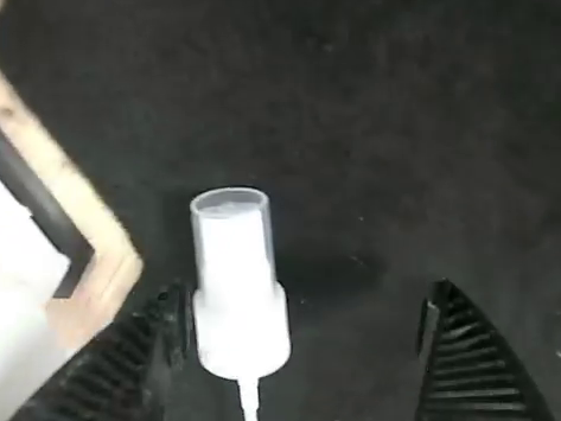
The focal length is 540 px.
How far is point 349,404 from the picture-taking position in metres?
0.16

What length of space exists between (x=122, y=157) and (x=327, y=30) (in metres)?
0.05

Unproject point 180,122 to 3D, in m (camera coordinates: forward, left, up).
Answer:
(0.119, 0.022, 0.019)

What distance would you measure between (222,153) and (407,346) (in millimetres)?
72

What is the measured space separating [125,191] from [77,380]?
4.9 centimetres

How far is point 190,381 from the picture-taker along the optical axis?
156 millimetres

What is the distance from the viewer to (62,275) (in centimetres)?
13.7

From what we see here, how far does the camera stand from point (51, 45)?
0.11 metres

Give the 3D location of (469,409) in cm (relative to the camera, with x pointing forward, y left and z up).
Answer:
(9.3, -3.2, -3.4)

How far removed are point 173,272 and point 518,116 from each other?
88 millimetres

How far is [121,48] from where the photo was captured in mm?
111

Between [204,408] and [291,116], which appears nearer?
[291,116]

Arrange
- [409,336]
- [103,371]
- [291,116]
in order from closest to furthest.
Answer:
[103,371], [291,116], [409,336]

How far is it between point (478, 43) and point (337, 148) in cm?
3.4

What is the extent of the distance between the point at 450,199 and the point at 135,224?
0.07 metres

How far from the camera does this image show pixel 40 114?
0.12 metres

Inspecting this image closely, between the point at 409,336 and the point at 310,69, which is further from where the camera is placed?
the point at 409,336

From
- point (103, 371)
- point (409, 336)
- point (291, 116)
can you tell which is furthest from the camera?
point (409, 336)

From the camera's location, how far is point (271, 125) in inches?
4.65

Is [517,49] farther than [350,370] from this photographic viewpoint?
No

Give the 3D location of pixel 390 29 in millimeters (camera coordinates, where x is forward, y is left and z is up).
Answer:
(109, -22, 36)

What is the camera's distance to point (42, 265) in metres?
0.14

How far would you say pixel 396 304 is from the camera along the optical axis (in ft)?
0.46
